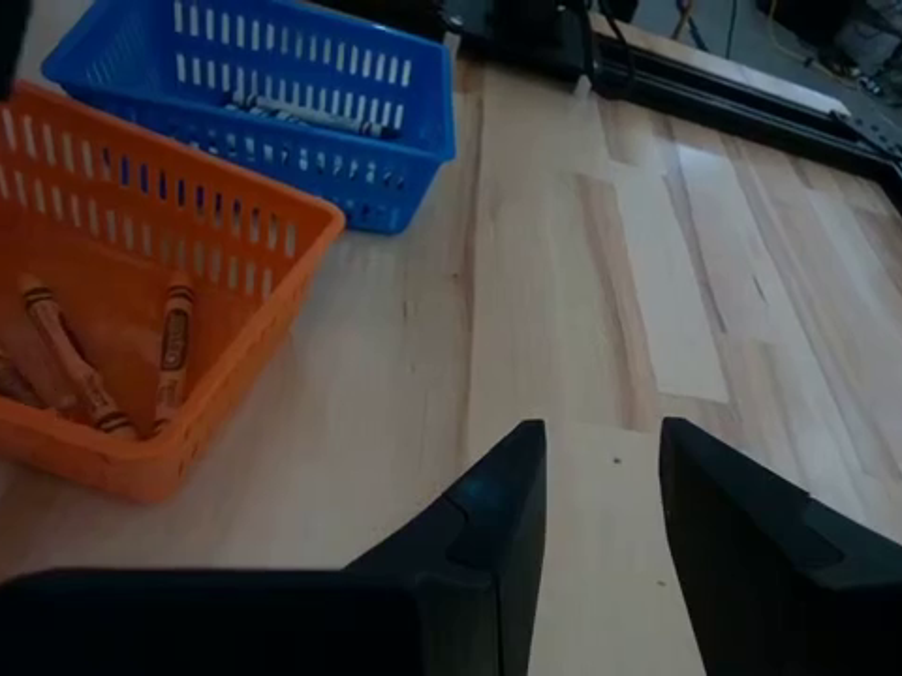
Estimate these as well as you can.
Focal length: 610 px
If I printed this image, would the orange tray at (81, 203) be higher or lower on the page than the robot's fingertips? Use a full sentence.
The orange tray at (81, 203) is higher in the image.
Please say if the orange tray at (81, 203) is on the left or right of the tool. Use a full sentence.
In the photo, the orange tray at (81, 203) is found to the left of the gripper.
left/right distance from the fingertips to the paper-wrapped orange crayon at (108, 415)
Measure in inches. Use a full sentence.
The side offset from the fingertips to the paper-wrapped orange crayon at (108, 415) works out to 6 in to the left.
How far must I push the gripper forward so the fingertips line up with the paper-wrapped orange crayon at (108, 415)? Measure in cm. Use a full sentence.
The forward offset of the paper-wrapped orange crayon at (108, 415) from the gripper's fingertips along the gripper's pointing direction is 7 cm.
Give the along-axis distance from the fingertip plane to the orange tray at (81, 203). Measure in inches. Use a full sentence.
The forward distance from the fingertips along the tool axis to the orange tray at (81, 203) is 5 in.
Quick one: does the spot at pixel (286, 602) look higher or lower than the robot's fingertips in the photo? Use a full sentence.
In the photo, the spot at pixel (286, 602) appears lower than the robot's fingertips.
